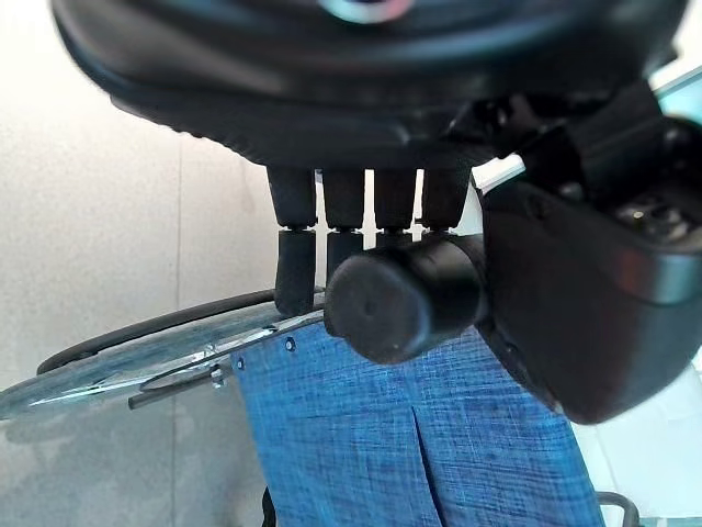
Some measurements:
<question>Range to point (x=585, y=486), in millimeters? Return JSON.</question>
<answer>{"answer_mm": 177}</answer>
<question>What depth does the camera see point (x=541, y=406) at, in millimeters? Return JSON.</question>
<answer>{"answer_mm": 183}</answer>
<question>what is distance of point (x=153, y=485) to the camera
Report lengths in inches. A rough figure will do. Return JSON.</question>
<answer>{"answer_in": 22}</answer>
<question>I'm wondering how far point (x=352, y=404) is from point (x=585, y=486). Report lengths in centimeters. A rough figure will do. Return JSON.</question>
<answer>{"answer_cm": 17}</answer>
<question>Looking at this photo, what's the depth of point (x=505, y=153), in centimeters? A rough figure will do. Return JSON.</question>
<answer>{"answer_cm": 7}</answer>
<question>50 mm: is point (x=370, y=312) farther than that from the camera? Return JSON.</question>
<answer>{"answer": true}</answer>
